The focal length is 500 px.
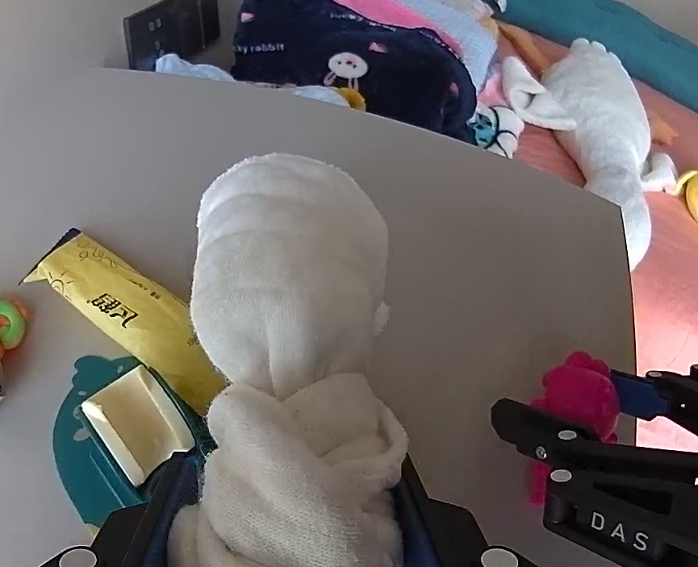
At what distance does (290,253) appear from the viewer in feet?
0.395

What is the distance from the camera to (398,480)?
98 mm

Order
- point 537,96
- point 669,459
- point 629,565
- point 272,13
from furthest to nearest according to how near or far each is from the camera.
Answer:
point 537,96 → point 272,13 → point 669,459 → point 629,565

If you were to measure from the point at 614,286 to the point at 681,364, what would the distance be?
647 mm

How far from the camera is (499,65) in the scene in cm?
95.7

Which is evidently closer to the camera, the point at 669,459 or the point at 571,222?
the point at 669,459

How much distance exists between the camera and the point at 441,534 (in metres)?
0.081

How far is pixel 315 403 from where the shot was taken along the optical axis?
10.1cm

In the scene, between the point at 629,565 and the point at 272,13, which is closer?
the point at 629,565

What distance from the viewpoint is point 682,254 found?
32.88 inches

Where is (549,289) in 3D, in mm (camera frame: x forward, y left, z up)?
(285, -121, -1)

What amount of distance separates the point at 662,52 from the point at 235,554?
2.061m

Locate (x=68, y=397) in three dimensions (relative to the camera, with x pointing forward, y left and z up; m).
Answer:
(0.197, 0.127, -0.049)

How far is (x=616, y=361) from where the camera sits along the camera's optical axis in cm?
25.6

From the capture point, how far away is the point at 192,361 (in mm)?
196

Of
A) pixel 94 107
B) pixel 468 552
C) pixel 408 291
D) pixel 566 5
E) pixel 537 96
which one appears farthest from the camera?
pixel 566 5

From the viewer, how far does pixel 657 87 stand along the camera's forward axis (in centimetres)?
151.7

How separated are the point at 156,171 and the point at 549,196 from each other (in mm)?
280

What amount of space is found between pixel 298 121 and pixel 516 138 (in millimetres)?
640

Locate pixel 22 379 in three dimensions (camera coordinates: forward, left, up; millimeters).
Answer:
(198, 155, -42)

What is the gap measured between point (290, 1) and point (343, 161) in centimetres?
34.1

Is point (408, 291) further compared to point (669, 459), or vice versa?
point (408, 291)

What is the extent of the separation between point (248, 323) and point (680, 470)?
136mm
